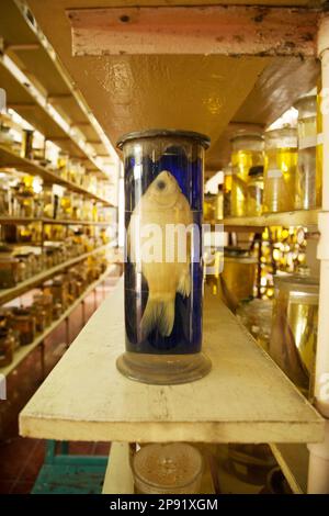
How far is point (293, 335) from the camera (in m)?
0.845
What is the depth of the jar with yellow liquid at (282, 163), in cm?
99.1
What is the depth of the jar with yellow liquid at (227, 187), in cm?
155.4
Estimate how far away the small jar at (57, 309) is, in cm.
393.0
